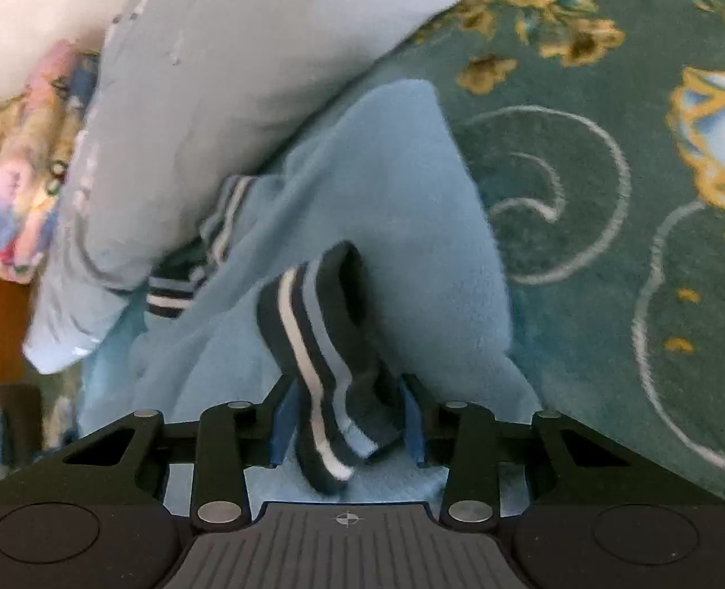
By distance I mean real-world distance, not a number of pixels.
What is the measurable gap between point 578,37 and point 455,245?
0.125m

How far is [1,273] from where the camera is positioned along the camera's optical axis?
2.638ft

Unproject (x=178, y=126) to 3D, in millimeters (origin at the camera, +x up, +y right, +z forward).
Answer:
(130, -142, 287)

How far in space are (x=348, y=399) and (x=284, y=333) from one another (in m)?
0.035

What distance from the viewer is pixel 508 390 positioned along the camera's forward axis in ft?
0.428

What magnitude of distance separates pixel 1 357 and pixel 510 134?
1.156 m

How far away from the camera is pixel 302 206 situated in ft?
0.650

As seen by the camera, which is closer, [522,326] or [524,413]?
[524,413]

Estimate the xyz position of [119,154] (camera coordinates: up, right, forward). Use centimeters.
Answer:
(14.2, -24.6, 36.2)

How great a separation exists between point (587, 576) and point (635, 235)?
0.424 feet

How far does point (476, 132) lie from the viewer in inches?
7.19

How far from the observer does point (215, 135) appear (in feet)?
0.861

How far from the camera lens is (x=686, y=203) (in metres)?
0.119

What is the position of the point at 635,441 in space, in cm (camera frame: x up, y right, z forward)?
(-5.1, 9.4, 11.7)

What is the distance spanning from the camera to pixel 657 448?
0.111 meters

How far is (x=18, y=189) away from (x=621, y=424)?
39.61 inches

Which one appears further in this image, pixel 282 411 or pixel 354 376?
pixel 354 376

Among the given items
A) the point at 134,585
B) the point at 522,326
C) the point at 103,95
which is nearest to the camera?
the point at 134,585

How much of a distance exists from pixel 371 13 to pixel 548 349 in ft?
0.659

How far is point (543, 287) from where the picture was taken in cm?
15.2

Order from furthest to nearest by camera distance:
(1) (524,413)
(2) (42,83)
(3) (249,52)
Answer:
(2) (42,83), (3) (249,52), (1) (524,413)

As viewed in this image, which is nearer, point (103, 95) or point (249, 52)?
point (249, 52)

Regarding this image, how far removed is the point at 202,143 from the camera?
26.8 centimetres
